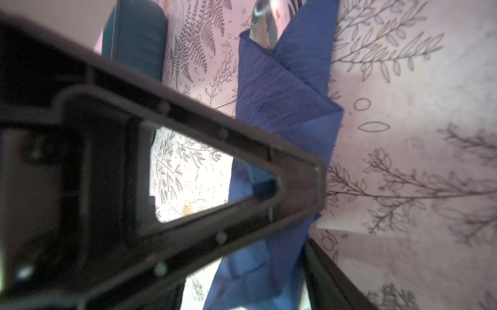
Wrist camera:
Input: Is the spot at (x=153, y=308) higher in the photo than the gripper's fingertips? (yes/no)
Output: no
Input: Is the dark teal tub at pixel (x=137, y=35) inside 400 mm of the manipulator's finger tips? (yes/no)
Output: yes
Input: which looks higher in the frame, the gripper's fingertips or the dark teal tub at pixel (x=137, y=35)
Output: the dark teal tub at pixel (x=137, y=35)
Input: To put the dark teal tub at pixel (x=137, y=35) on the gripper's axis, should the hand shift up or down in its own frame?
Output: up
